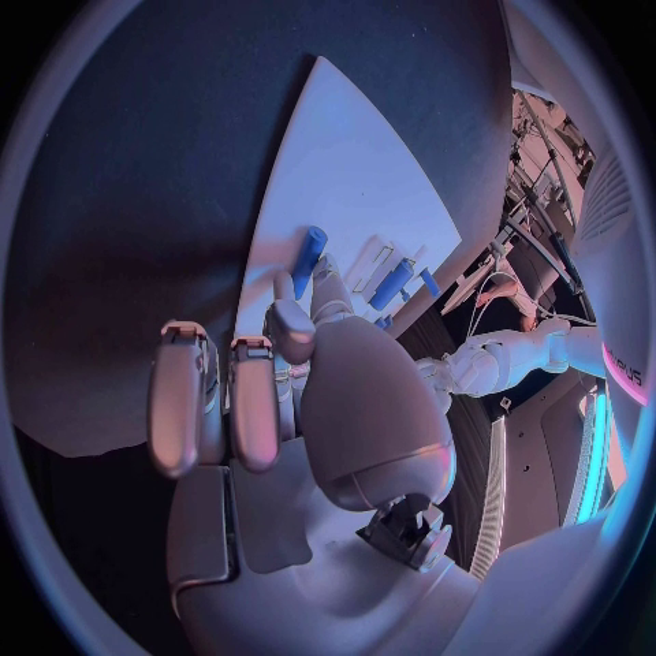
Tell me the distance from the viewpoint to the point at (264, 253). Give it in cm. 12 centimetres
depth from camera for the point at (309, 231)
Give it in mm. 112 millimetres
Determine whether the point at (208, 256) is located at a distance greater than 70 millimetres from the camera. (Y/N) Y
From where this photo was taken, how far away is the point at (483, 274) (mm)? 1200 millimetres
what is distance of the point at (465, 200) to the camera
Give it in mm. 197 millimetres
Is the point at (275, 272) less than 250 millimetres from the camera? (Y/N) Y
